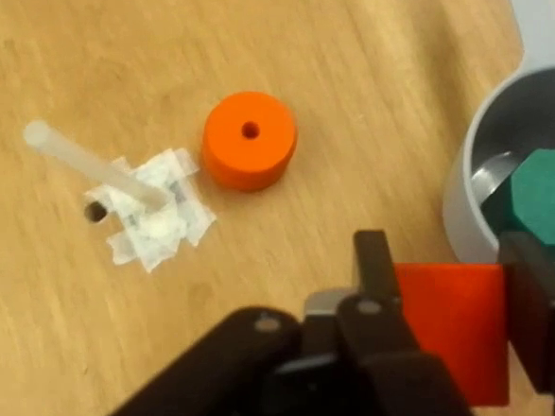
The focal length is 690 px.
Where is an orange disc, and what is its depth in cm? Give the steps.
Pixel: (249, 143)
Edge pixels: (242, 190), (256, 91)
Size in the image = sqrt((256 - 242)^2 + (190 - 91)^2) = 100 px
Real size ≈ 4.0 cm
Depth = focal length * real size / size in the image = 690 * 4.0 / 100 = 27.6 cm
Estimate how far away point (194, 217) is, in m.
0.28
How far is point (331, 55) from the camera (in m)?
0.31
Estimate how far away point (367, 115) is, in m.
0.30
